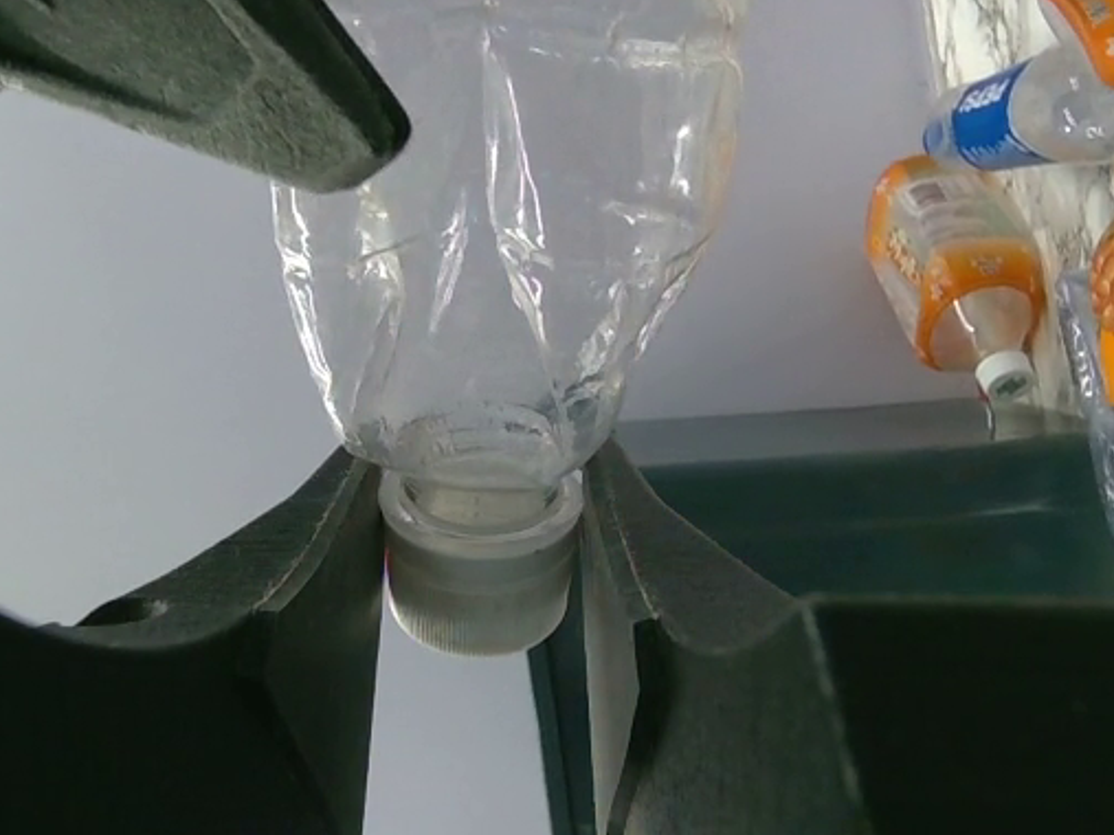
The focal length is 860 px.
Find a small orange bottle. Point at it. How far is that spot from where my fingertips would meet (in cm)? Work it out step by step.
Where the fingertips would meet: at (488, 447), depth ~ 14.9 cm
Small orange bottle: at (952, 255), depth ~ 55.2 cm
Ahead = object depth - fingertip depth = 55.2 - 14.9 = 40.3 cm
Right of the fingertips ~ 28.0 cm
Down from the fingertips ~ -7.2 cm
Straight-line distance = sqrt(ahead**2 + right**2 + down**2) = sqrt(40.3**2 + 28.0**2 + (-7.2)**2) = 49.6 cm
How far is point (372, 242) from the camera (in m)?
0.109
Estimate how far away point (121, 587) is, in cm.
76.2
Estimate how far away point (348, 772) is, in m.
0.106
